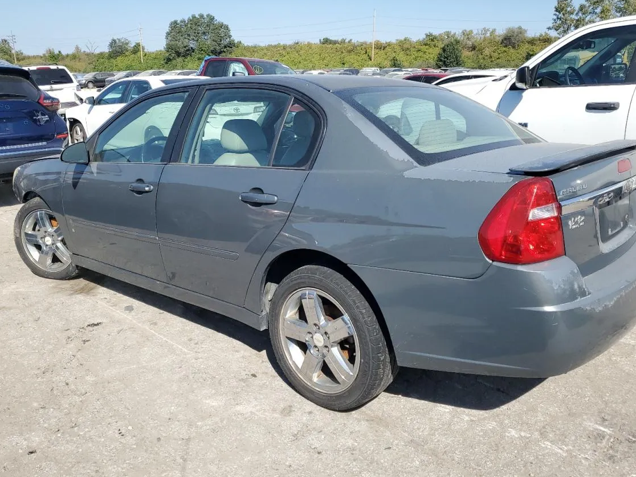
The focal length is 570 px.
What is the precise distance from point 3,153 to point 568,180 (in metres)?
6.86

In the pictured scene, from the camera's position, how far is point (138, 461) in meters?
2.56

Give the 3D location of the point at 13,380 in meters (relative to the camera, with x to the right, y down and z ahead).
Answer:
(-1.71, 0.80, 3.27)

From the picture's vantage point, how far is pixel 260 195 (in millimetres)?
2960

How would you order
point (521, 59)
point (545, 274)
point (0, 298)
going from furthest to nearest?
1. point (521, 59)
2. point (0, 298)
3. point (545, 274)

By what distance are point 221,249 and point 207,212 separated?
23cm

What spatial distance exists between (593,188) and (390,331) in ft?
3.50

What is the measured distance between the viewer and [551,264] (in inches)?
88.0

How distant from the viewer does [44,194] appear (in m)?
4.54

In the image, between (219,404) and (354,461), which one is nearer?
(354,461)

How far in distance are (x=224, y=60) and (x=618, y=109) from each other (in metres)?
9.26

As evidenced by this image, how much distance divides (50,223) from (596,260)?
4.08 meters

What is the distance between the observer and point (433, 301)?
2383 mm

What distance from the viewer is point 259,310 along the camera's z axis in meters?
3.12

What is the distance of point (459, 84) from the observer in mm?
7346

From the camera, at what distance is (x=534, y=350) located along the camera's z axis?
88.1 inches

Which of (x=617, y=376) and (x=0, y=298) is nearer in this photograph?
(x=617, y=376)

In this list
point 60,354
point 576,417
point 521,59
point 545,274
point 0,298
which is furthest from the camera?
point 521,59

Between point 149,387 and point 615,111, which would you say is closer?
point 149,387

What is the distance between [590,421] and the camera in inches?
107

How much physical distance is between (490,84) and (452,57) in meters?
40.6

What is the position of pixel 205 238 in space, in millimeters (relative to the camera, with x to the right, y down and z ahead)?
(-635, -1, 3254)

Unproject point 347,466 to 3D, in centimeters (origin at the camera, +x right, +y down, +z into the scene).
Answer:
(13, 98, 248)
